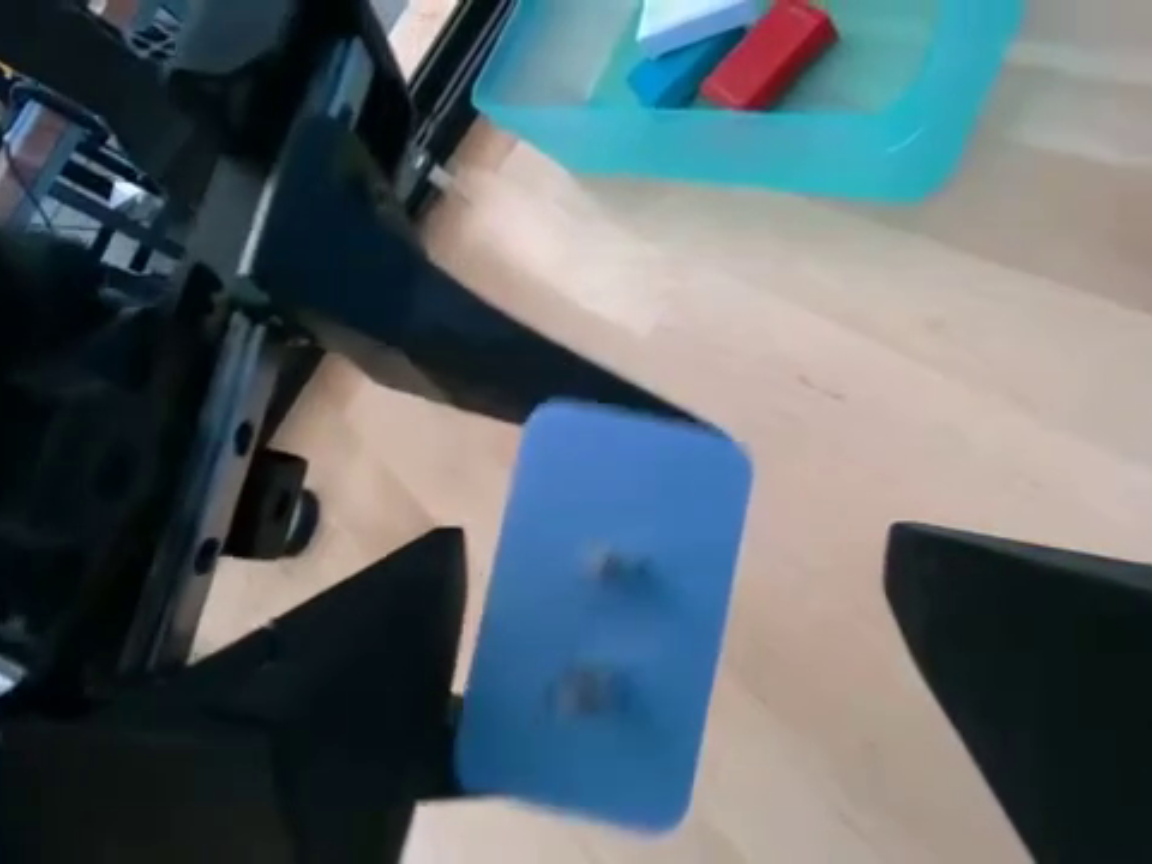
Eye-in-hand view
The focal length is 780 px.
Measured across, the blue block near [586, 694] comes to 28 millimetres.
The depth of the blue block near [586, 694] is 92 millimetres.
The estimated length of the blue block near [586, 694] is 47 millimetres.
